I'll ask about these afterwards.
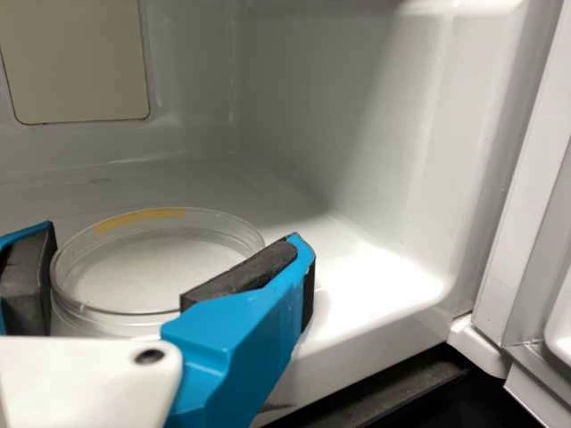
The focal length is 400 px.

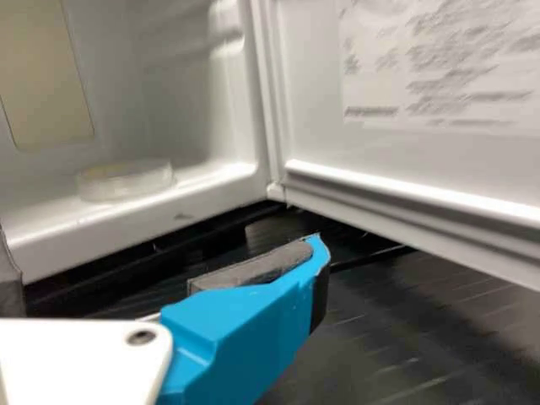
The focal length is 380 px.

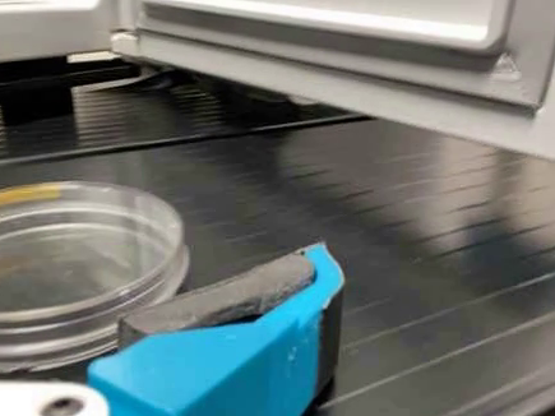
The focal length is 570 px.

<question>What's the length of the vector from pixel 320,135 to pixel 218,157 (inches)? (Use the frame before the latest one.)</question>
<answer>Straight line: 6.9 inches.</answer>
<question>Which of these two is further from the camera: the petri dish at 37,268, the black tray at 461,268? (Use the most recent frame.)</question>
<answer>The black tray lies farther out.</answer>
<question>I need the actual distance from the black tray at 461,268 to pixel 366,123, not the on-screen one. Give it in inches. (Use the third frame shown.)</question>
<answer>About 8.8 inches, straight-line.</answer>
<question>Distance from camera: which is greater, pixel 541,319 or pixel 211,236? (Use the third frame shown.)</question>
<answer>Pixel 211,236 is further away.</answer>
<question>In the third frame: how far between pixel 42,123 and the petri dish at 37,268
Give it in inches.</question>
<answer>Best guess: 8.8 inches.</answer>
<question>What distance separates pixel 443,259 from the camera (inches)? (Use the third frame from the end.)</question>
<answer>That's 8.0 inches.</answer>
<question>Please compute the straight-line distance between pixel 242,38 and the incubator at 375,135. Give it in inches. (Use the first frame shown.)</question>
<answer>About 7.6 inches.</answer>
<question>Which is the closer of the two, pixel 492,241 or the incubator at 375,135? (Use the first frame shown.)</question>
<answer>Pixel 492,241, by the look of it.</answer>
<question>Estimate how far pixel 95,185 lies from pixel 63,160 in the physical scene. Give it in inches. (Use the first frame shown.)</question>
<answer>2.2 inches or so.</answer>
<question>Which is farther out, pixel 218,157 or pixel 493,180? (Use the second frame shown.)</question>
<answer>Pixel 218,157 sits farther back.</answer>
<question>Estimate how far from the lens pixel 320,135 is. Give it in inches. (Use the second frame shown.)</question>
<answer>It's 13.5 inches away.</answer>
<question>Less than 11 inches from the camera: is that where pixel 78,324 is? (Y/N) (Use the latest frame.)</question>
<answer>Y.</answer>
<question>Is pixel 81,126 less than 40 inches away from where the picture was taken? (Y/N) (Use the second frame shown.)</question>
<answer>Y.</answer>
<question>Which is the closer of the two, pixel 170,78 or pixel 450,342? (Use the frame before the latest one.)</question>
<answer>Pixel 450,342 is nearer.</answer>
